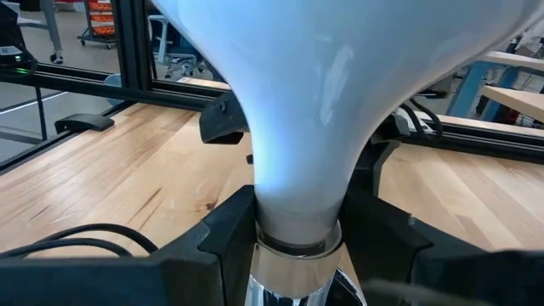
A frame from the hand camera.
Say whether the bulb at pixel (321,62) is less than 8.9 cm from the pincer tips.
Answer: yes
